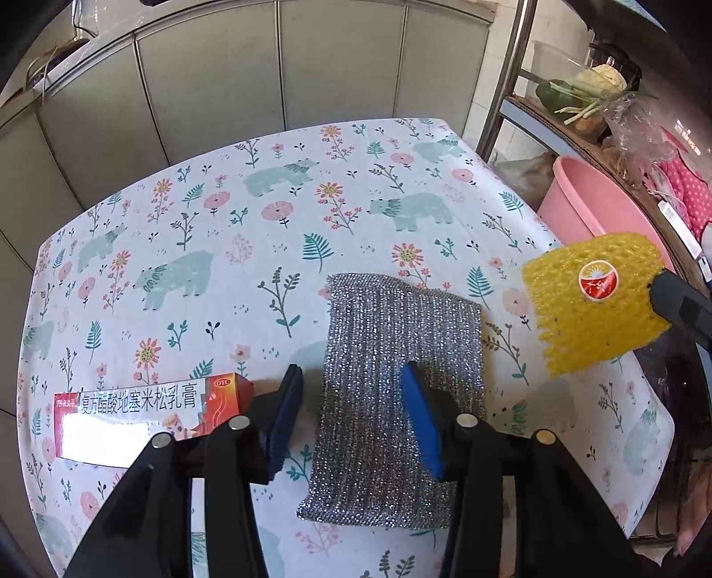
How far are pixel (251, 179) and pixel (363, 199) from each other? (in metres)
0.098 m
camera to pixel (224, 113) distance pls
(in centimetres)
60.1 cm
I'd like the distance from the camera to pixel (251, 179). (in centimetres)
20.5 cm
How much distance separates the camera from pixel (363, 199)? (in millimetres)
198 mm
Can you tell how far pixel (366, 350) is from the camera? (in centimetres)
13.2 cm
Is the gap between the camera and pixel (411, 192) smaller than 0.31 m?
Yes
